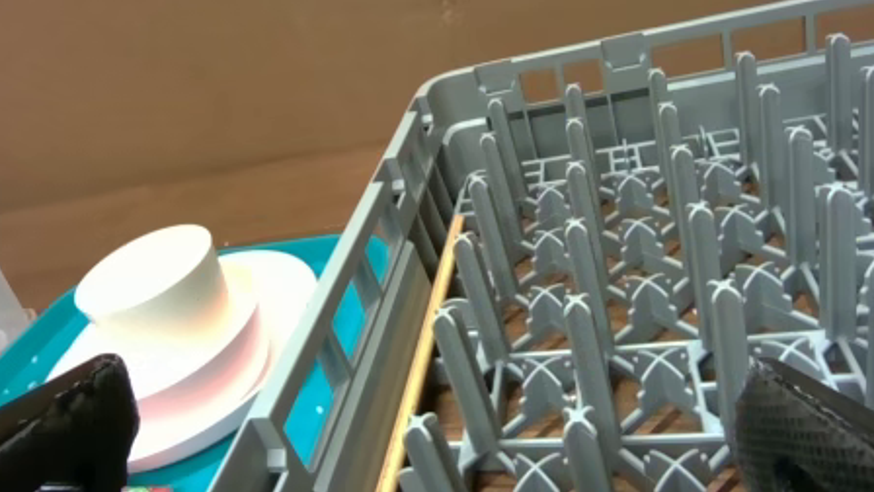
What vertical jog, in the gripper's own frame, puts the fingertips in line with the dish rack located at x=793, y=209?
8.7 centimeters down
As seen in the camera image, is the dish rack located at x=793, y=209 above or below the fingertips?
above
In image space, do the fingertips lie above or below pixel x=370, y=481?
above
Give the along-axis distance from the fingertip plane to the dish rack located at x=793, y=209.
21.1 centimeters
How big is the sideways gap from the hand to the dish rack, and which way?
18.2 centimeters right
